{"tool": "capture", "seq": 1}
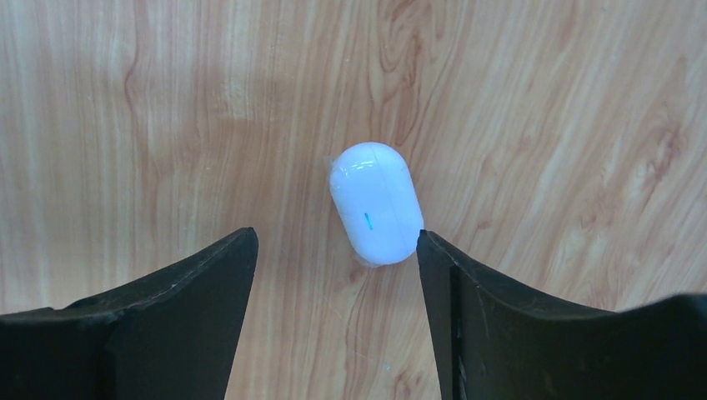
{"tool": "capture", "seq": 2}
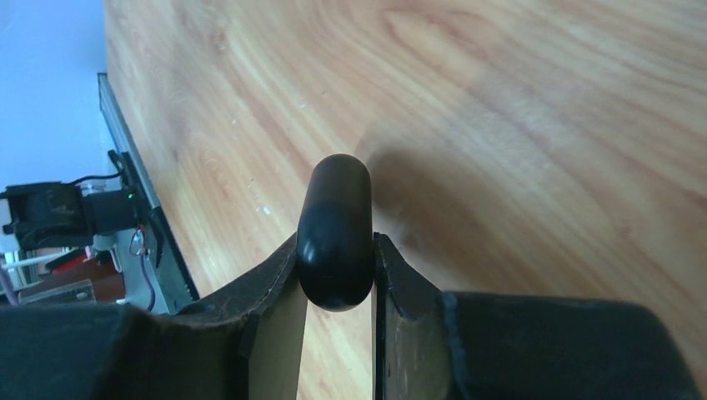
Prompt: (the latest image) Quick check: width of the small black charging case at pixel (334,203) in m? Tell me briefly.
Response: I'd estimate 0.023 m.

